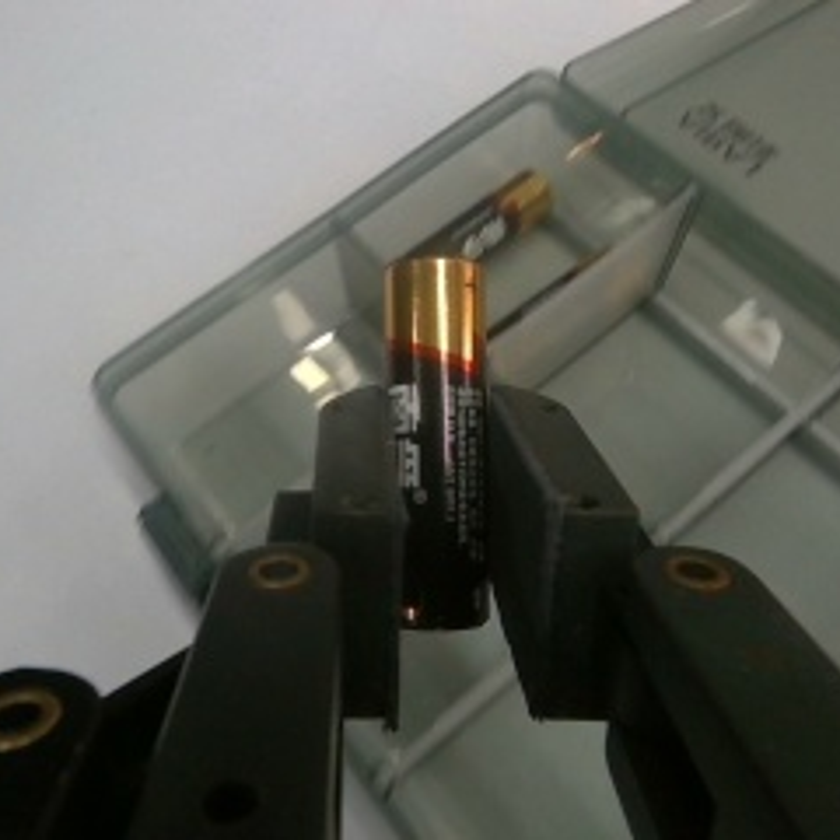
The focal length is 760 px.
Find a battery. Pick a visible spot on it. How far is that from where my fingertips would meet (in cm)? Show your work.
Where the fingertips would meet: at (426, 463), depth ≈ 11.2 cm
Battery: at (432, 285), depth ≈ 9.1 cm
Forward = object depth − fingertip depth = 9.1 − 11.2 = -2.1 cm
Right of the fingertips ≈ -0.1 cm
Down from the fingertips ≈ -2.3 cm
Total distance = √(forward² + right² + down²) = √((-2.1)² + (-0.1)² + (-2.3)²) = 3.1 cm
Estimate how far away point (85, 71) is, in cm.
25.5
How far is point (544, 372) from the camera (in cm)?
18.4
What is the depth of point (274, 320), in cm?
18.6
